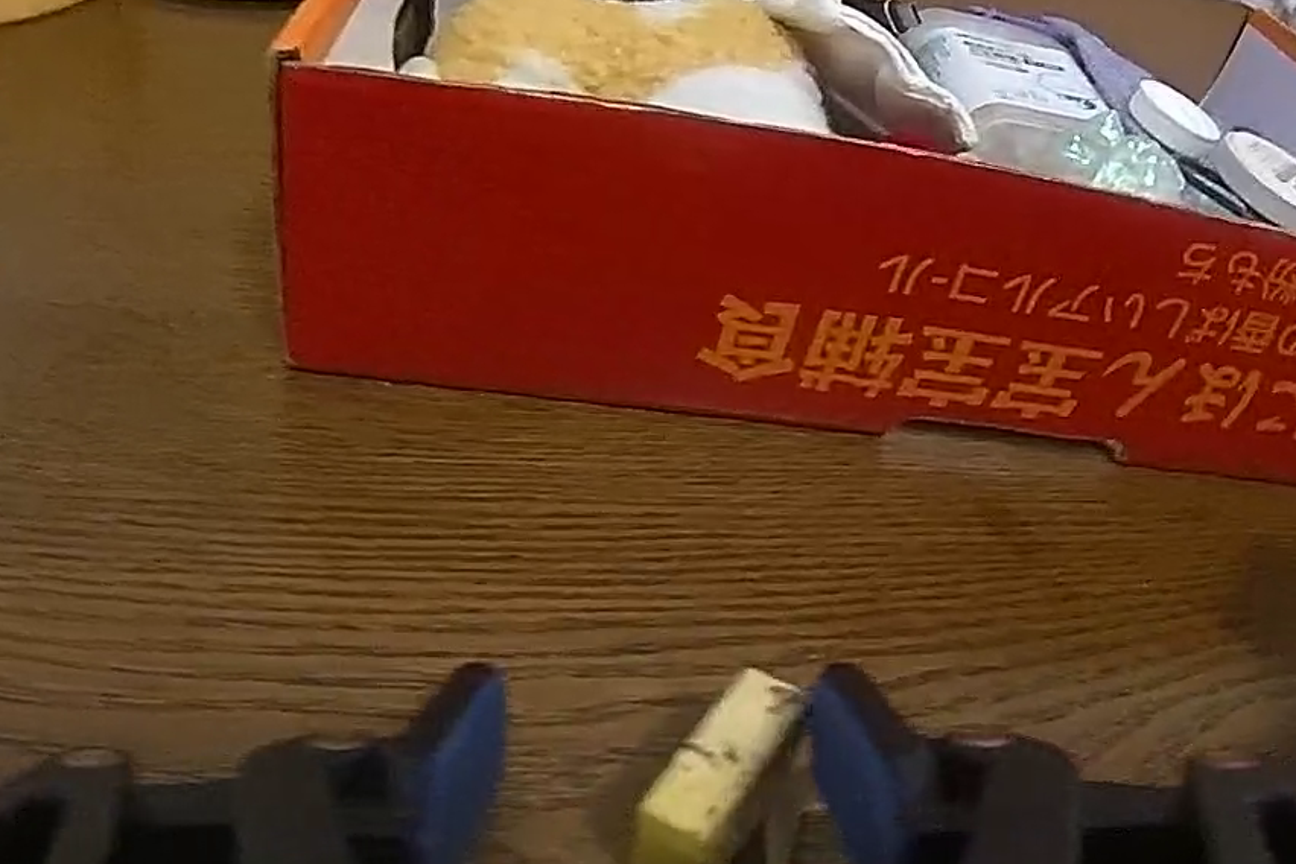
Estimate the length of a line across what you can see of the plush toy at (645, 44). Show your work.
Actual size ≈ 9.4 cm
Edge pixels: (450, 17), (809, 67)
Size in pixels = √((809 - 450)² + (67 - 17)²) = 362 px
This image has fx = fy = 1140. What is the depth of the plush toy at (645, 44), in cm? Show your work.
Depth = focal length · actual size / size in pixels = 1140 · 9.4 / 362 = 29.6 cm
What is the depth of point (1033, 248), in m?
0.214
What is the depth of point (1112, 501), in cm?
24.7
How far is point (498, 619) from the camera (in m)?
0.193
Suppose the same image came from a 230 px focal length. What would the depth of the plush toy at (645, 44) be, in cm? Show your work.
Depth = focal length · actual size / size in pixels = 230 · 9.4 / 362 = 6.0 cm
